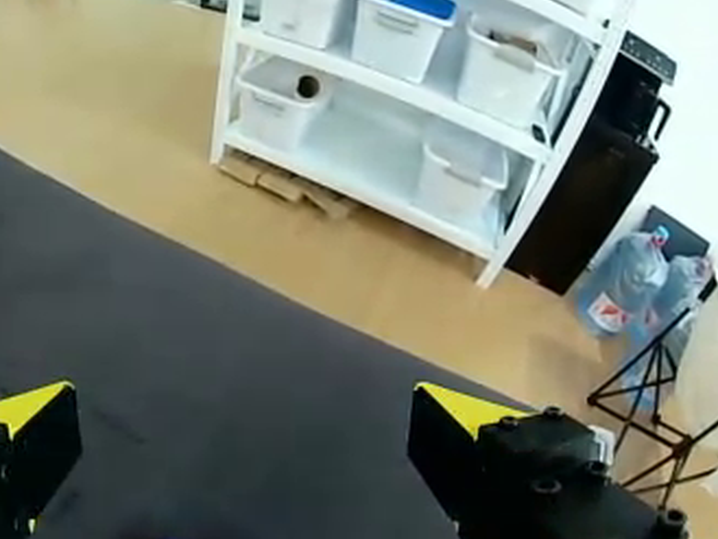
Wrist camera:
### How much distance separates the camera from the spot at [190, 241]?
Approx. 138.6 cm

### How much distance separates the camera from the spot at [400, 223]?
Approx. 174.3 cm

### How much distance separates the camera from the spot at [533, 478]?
Approx. 7.2 cm

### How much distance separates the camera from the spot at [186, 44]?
Approx. 235.5 cm

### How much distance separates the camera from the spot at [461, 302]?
Approx. 155.3 cm

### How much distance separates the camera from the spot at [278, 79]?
Approx. 150.9 cm

